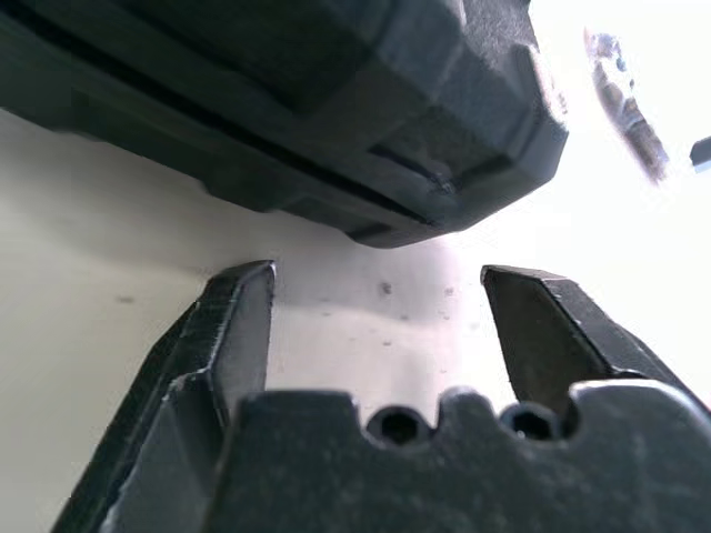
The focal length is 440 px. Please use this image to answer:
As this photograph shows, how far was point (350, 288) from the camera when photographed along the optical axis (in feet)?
0.402

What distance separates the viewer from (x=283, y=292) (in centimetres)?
10.7

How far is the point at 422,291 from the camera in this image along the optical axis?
0.140 meters

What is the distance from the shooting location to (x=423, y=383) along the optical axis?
13.1 centimetres

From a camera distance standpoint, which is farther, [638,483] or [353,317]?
[353,317]

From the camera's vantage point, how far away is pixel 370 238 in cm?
11.5

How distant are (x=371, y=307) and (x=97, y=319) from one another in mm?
69

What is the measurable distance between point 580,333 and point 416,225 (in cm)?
4.6

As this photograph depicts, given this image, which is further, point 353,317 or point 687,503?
point 353,317

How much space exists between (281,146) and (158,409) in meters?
0.045

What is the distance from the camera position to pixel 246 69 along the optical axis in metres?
0.062

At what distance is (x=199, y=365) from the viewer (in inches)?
2.47

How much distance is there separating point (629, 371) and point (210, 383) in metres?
0.059

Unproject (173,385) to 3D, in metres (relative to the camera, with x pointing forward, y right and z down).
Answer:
(0.060, -0.024, 0.017)

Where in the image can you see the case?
[334,90]

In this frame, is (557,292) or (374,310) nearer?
(557,292)

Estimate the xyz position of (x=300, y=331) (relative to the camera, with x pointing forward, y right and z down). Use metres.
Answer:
(0.108, -0.012, 0.016)

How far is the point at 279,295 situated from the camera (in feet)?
0.347
